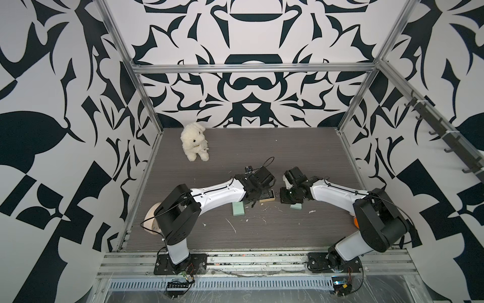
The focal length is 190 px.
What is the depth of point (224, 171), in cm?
103.8
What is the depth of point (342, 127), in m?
1.24
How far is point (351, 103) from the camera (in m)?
1.12
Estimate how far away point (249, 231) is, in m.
0.84
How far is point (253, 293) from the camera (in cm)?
69.9
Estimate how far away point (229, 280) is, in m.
0.72
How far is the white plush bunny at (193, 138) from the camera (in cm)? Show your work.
Physical span ≈ 17.9 cm
Endpoints: (190, 122), (196, 155)
Span in pixels = sqrt((196 - 190)^2 + (155 - 122)^2) = 34 px
Depth = focal length * physical span / span in pixels = 190 * 17.9 / 34 = 100.0 cm
